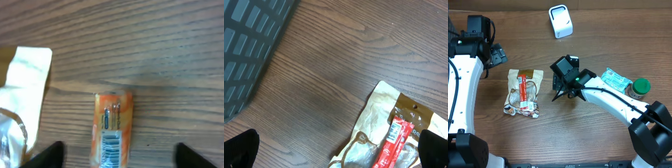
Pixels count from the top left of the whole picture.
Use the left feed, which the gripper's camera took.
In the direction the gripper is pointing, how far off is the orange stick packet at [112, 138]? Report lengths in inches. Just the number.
0.8
